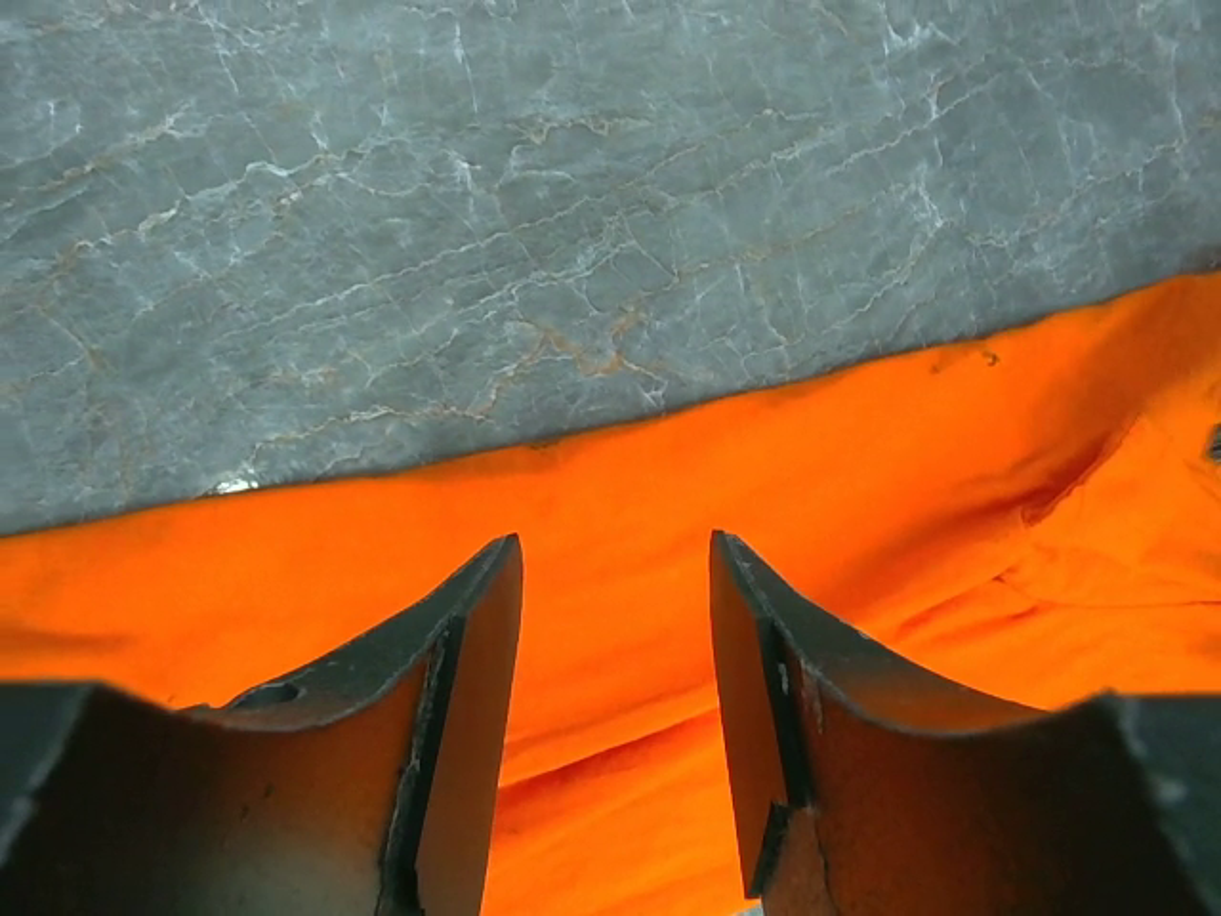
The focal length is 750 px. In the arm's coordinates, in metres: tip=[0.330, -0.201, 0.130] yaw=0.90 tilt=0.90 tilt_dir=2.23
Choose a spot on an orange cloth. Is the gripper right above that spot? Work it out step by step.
Orange cloth: at (1002, 500)
Where the gripper would land: (523, 512)
Gap right in the picture ~ 0.196 m
Gap up in the picture ~ 0.000 m
Picture right, in the arm's axes = (cos(yaw), sin(yaw)) = (cos(0.90), sin(0.90)) = (0.622, 0.783)
Picture up, in the arm's axes = (-sin(yaw), cos(yaw)) = (-0.783, 0.622)
Move = gap right * picture right + gap up * picture up = 0.196 * (0.622, 0.783) + 0.000 * (-0.783, 0.622) = (0.122, 0.153) m
Target = tip + move = (0.330, -0.201) + (0.122, 0.153) = (0.452, -0.048) m
Length of the move = sqrt(0.122**2 + 0.153**2) = 0.196 m
Lined up (within 0.02 m)? 0.196 >= 0.02, so no
